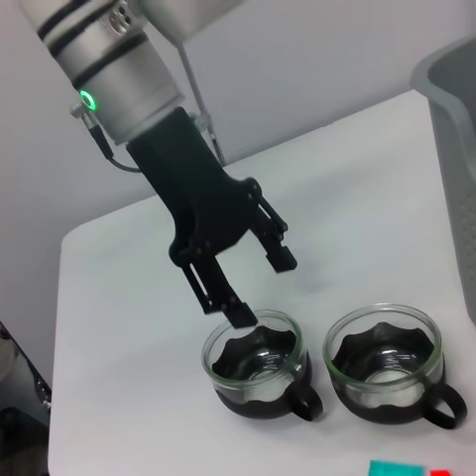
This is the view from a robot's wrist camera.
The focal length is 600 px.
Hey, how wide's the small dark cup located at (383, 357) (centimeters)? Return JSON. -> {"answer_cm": 7.3}
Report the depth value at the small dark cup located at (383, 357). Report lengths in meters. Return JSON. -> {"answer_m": 0.425}
